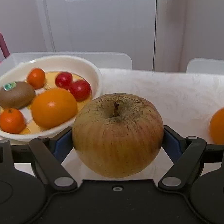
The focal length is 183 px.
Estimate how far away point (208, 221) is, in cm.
3.8
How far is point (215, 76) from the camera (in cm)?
32.0
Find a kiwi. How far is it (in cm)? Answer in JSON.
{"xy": [17, 95], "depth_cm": 24.8}
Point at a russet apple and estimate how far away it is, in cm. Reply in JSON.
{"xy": [117, 135], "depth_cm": 11.1}
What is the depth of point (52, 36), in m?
1.283
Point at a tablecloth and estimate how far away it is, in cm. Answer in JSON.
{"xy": [169, 90], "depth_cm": 30.0}
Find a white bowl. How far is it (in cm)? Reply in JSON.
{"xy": [47, 63], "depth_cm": 34.0}
